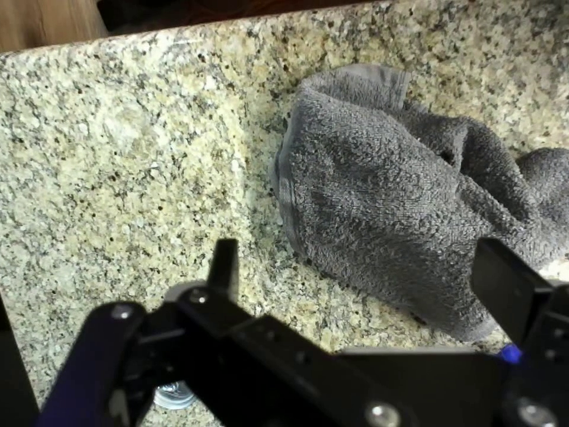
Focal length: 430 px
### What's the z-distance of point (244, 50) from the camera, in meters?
around 0.415 m

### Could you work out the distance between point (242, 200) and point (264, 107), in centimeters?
around 9.9 cm

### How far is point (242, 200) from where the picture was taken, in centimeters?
around 46.0 cm

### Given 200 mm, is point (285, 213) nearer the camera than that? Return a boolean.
false

